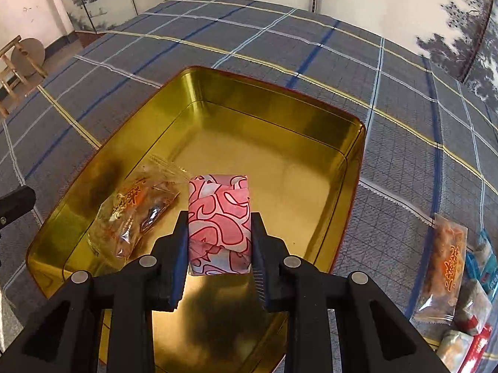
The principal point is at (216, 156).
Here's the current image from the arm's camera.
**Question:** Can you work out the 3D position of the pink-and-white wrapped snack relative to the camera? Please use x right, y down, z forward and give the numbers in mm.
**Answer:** (1, 22, 108)

